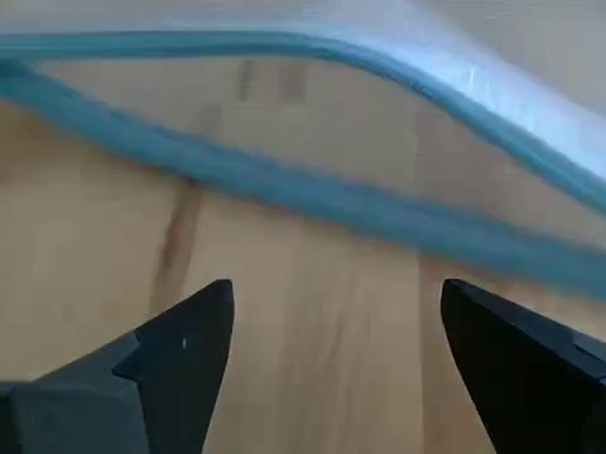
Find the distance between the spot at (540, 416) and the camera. 7 centimeters.
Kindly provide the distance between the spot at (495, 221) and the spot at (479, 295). 7 centimeters.
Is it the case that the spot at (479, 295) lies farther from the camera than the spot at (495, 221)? No.
